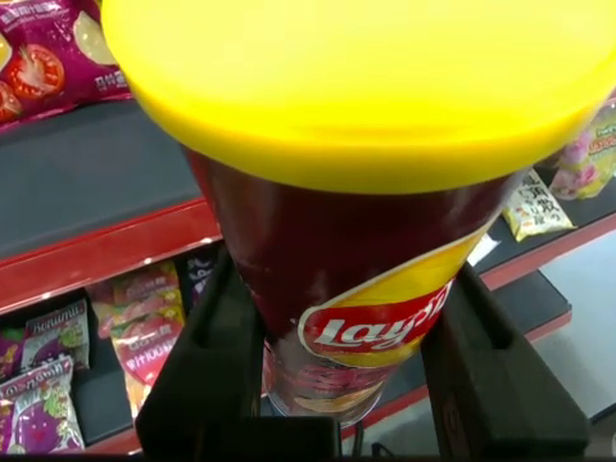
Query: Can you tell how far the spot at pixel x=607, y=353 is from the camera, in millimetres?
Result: Roughly 1250 mm.
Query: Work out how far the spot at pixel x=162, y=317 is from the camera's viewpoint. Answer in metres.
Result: 0.682 m from the camera.
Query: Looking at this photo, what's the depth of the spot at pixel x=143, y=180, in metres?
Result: I'd estimate 0.349 m.
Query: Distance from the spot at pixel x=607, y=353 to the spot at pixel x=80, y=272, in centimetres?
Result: They're about 146.1 cm apart.
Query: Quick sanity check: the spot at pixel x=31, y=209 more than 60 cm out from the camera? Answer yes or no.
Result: No
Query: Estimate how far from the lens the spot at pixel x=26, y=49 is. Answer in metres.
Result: Around 0.372 m.
